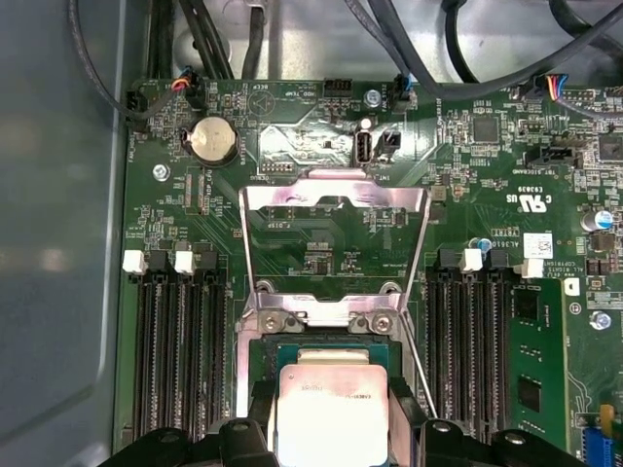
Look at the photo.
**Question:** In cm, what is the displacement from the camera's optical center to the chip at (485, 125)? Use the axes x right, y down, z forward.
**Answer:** 8.0, -5.1, 17.5

